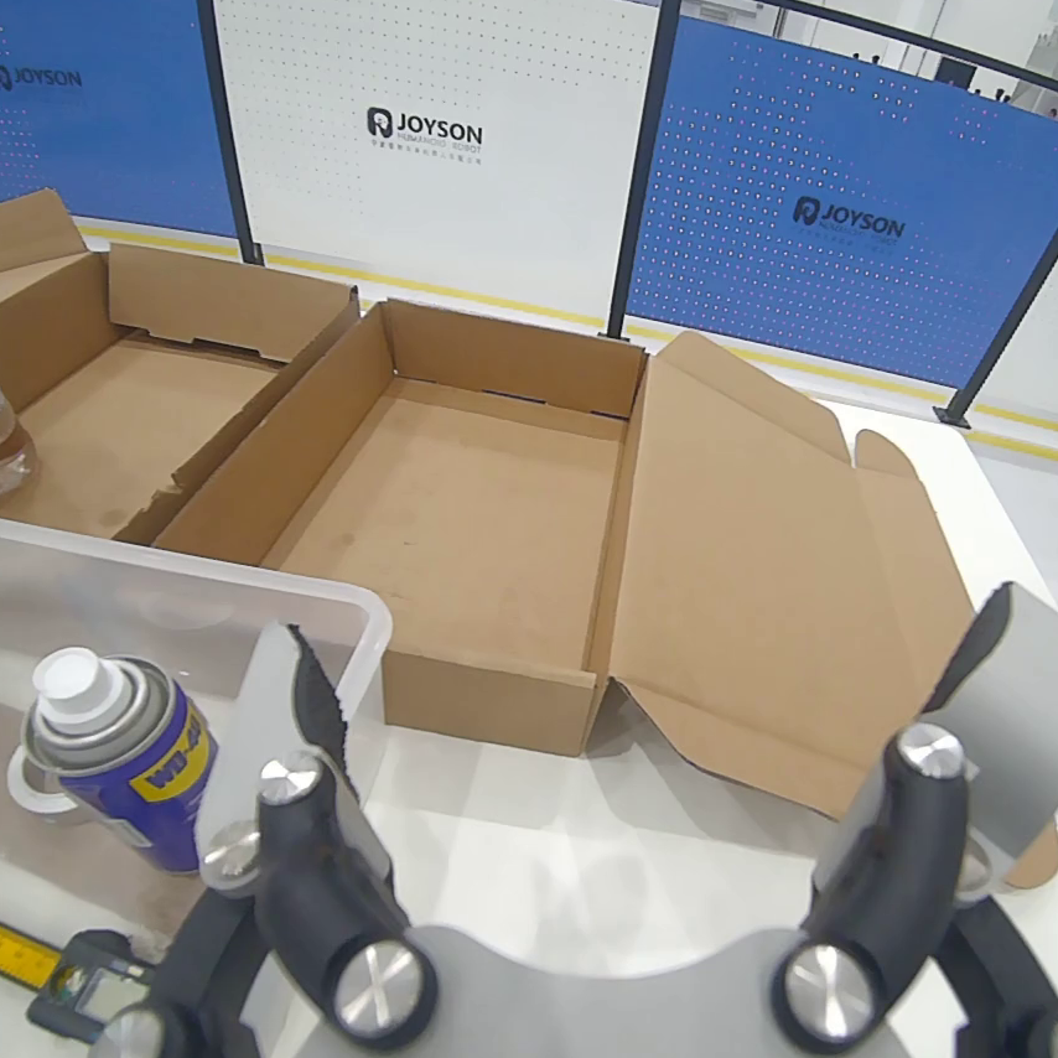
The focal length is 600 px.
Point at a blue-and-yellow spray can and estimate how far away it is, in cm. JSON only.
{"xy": [129, 748], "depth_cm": 17.2}
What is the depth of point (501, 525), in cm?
39.8
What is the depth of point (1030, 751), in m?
0.08
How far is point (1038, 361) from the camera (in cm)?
225.6
